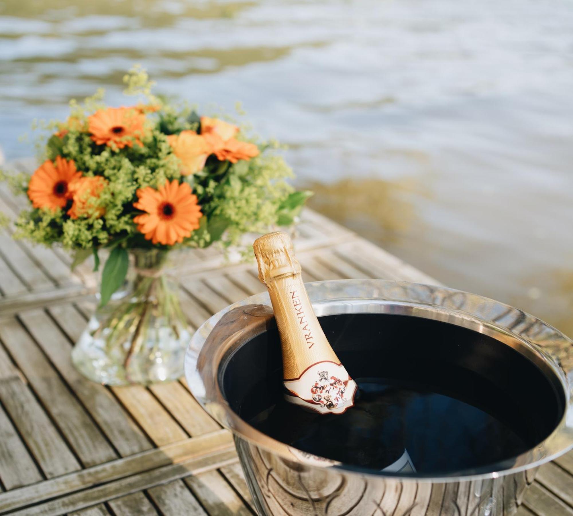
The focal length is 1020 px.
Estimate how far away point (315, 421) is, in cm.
86.6
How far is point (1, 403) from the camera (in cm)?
124.0
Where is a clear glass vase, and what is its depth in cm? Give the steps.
Pixel: (137, 328)
Edge pixels: (110, 384), (166, 251)
Span in the image = sqrt((166 - 110)^2 + (384 - 251)^2) = 144 px
Real span ≈ 18.1 cm
Depth = focal length * real span / span in the image = 1020 * 18.1 / 144 = 128.2 cm
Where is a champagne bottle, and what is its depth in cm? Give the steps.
Pixel: (300, 333)
Edge pixels: (266, 235), (330, 412)
Span in the image = sqrt((330 - 266)^2 + (412 - 235)^2) = 188 px
Real span ≈ 16.3 cm
Depth = focal length * real span / span in the image = 1020 * 16.3 / 188 = 88.4 cm
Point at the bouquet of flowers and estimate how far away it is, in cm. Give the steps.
Pixel: (151, 183)
Edge pixels: (16, 187), (307, 192)
Span in the image = sqrt((307 - 16)^2 + (192 - 187)^2) = 291 px
Real span ≈ 32.6 cm
Depth = focal length * real span / span in the image = 1020 * 32.6 / 291 = 114.3 cm
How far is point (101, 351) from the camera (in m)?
1.276
